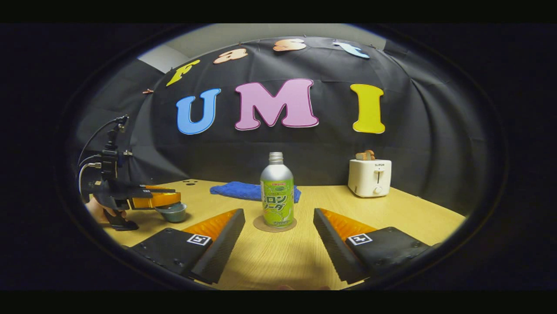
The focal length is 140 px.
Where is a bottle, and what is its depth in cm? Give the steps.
Pixel: (277, 194)
Endpoints: (261, 191), (294, 188)
Size in the image = √((294 − 261)² + (191 − 188)²) = 33 px
Physical size ≈ 6.6 cm
Depth = focal length × physical size ÷ size in the image = 140 × 6.6 ÷ 33 = 28.0 cm
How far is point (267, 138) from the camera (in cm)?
61.5
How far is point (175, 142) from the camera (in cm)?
65.8
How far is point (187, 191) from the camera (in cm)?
53.0
